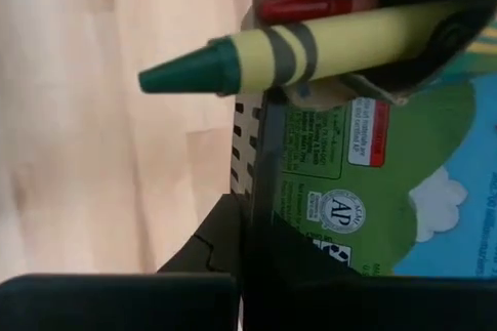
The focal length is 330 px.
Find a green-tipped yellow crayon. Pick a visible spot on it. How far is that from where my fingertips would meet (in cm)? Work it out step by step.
Where the fingertips would meet: pixel (243, 207), depth ≈ 10.9 cm
Green-tipped yellow crayon: pixel (281, 55), depth ≈ 6.2 cm
Forward = object depth − fingertip depth = 6.2 − 10.9 = -4.7 cm
Right of the fingertips ≈ 0.3 cm
Down from the fingertips ≈ -3.6 cm
Distance = √(forward² + right² + down²) = √((-4.7)² + 0.3² + (-3.6)²) = 5.9 cm
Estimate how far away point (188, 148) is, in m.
0.30
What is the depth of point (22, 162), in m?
0.24
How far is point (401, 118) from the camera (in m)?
0.09
